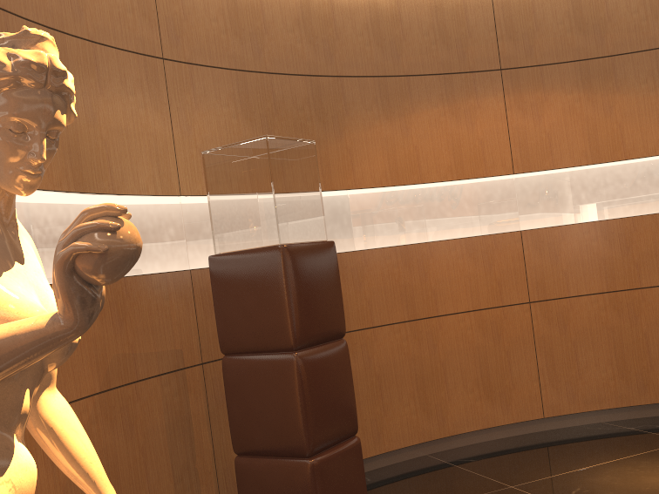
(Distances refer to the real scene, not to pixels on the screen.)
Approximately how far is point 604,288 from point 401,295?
1522 mm

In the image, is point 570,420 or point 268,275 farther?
point 570,420

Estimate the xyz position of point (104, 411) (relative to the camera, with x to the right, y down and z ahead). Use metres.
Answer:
(-1.03, 0.75, 3.47)

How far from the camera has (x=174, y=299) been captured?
13.2 ft

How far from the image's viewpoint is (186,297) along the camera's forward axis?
13.5 ft

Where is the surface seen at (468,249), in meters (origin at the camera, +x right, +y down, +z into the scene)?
(0.97, 0.02, 5.44)

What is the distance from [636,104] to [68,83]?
507 centimetres

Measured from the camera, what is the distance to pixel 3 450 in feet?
3.85

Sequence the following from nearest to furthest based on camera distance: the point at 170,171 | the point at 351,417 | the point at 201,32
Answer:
the point at 351,417, the point at 170,171, the point at 201,32

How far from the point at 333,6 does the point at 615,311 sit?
2902 mm

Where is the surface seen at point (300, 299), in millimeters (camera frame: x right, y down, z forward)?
(-133, 238, 3505)

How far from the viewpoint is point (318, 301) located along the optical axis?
3.62m

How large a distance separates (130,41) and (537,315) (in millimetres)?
3321

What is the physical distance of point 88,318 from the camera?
104cm

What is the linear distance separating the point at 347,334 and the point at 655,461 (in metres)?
1.97

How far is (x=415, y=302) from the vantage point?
5.26 meters

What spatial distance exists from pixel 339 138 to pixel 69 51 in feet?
6.47

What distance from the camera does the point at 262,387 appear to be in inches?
140

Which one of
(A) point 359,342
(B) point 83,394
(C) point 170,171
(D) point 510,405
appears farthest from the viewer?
(D) point 510,405

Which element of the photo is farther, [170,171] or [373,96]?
[373,96]

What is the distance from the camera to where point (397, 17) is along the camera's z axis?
537 cm

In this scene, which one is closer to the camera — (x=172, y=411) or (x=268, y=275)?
(x=268, y=275)

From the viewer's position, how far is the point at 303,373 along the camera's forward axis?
11.4 ft
